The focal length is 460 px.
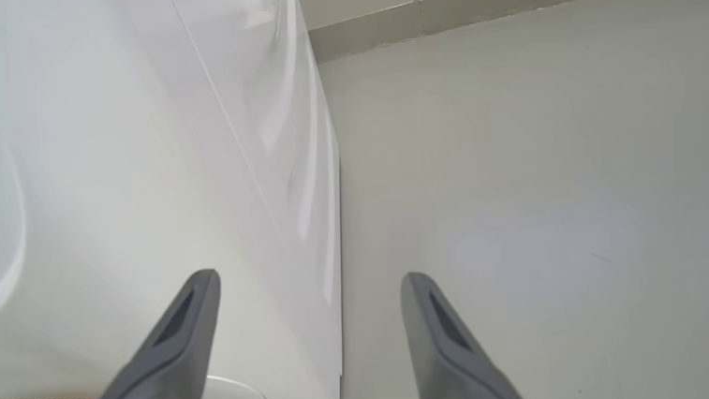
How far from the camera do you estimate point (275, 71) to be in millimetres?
361

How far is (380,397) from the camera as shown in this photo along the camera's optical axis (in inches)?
16.62

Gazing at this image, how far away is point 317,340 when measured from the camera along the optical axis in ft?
1.151

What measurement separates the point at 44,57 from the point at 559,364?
43.7cm

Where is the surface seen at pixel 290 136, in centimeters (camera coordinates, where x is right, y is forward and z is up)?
(-5.3, 37.7, 5.1)

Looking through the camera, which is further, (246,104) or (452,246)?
(452,246)

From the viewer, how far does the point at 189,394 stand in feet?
0.259

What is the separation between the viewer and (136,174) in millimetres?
197

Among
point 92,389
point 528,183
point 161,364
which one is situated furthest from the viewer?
point 528,183

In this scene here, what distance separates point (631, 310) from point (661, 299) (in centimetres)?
3.0

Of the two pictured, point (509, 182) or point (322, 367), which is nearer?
point (322, 367)

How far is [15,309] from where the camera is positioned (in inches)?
10.58

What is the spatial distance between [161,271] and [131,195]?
58mm

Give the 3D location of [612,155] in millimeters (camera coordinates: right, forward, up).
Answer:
(307, 594, 53)

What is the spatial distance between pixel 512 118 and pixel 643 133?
156 mm

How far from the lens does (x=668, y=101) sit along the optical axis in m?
0.644

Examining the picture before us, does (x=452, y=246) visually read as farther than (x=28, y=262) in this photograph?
Yes

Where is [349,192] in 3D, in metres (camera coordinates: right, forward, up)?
(-0.008, 0.636, 0.008)

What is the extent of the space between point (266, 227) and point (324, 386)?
0.519ft

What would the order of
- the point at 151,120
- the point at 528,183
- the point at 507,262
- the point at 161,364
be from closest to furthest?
the point at 161,364 → the point at 151,120 → the point at 507,262 → the point at 528,183

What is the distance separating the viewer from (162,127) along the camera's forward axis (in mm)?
181

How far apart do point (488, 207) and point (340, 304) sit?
8.68 inches

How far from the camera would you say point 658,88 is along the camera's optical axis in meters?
0.668
